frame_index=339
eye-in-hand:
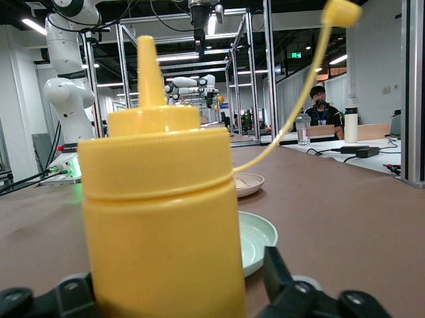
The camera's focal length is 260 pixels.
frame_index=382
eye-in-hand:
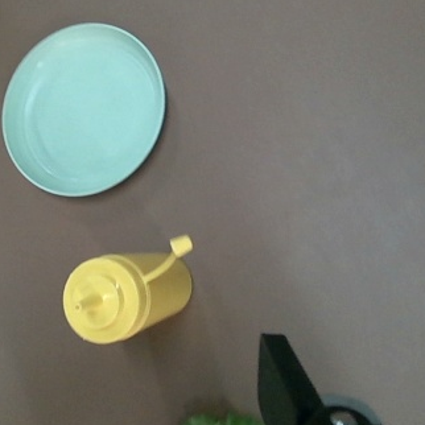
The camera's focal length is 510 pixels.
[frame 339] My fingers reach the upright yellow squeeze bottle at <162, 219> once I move 0.005m left, 0.053m up and 0.085m back.
